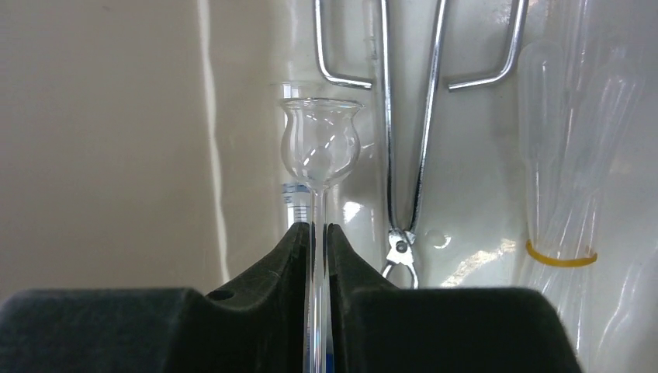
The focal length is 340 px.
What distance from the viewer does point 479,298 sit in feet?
0.110

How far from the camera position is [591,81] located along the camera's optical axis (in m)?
0.115

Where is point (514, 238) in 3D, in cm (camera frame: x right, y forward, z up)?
(7.8, 14.2, -2.1)

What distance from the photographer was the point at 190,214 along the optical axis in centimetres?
17.6

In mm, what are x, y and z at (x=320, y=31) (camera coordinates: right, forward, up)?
(-5, 143, 67)

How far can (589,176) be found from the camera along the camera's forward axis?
12.5 cm

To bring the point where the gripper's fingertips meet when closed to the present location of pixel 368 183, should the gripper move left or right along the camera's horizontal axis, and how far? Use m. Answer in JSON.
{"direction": "right", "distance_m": 0.023}

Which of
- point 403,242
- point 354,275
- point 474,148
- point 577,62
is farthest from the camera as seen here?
point 403,242

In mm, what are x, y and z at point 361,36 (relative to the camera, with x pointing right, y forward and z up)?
(13, 138, 62)

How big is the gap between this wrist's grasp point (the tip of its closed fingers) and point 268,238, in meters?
0.043

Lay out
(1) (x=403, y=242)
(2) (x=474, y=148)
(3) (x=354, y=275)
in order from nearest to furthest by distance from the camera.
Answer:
(3) (x=354, y=275) → (2) (x=474, y=148) → (1) (x=403, y=242)

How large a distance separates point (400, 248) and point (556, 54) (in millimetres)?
99

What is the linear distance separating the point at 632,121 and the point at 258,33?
0.474 ft

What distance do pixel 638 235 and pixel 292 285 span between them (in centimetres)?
13.0

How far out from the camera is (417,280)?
6.43 inches

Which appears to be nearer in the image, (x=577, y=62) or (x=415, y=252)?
(x=577, y=62)

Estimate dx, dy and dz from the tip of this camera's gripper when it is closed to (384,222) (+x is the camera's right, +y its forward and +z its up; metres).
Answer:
(0.031, 0.013, 0.002)

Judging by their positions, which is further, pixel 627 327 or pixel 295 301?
pixel 627 327

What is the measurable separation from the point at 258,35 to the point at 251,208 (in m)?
0.079

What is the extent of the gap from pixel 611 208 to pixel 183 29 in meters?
0.194

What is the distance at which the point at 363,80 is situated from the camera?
5.64 inches

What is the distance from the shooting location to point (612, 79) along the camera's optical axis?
0.113 meters

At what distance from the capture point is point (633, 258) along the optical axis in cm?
12.8

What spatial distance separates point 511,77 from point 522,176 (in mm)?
39

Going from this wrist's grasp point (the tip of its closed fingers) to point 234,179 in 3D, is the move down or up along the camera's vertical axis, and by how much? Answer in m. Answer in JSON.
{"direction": "up", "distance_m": 0.023}

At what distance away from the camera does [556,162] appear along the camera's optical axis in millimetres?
127

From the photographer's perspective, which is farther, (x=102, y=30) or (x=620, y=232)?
(x=102, y=30)
